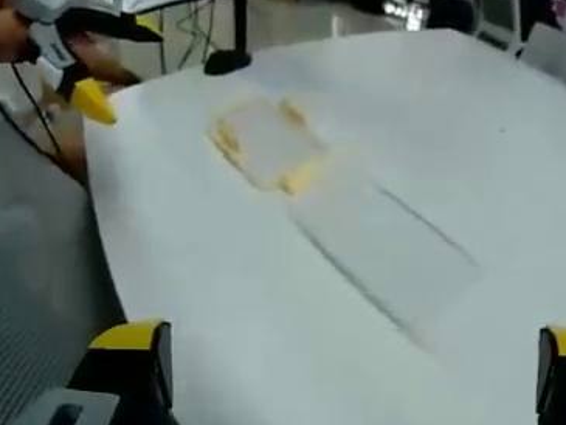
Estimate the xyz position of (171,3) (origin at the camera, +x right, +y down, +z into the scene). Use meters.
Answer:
(-0.258, -0.423, 0.564)

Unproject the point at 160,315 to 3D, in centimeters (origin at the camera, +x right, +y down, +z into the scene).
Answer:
(-10.5, 8.6, 25.3)

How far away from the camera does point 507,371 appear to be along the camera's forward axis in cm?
19.7

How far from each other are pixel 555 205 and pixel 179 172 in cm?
48.1

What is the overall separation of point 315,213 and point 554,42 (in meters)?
1.05

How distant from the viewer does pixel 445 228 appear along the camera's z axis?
1.008ft

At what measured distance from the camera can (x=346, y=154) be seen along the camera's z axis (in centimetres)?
39.5

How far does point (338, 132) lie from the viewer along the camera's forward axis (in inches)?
16.90

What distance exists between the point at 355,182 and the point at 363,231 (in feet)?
0.24

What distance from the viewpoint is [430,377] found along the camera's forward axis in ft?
0.68

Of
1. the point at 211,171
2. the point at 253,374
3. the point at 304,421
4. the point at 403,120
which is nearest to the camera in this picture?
the point at 304,421

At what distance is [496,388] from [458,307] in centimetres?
8.1

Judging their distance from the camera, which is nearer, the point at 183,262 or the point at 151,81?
the point at 183,262

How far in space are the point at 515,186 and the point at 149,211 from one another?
1.457 ft

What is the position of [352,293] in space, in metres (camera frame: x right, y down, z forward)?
(0.056, 0.068, 0.263)

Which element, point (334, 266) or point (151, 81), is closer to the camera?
point (334, 266)

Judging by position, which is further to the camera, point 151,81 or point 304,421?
point 151,81

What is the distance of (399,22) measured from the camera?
3888mm

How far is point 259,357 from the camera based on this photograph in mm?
230

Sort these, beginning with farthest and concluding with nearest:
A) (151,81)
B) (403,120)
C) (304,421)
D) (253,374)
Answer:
(151,81) > (403,120) > (253,374) > (304,421)

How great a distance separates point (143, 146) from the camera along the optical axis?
417 mm

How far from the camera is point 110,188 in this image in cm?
36.1
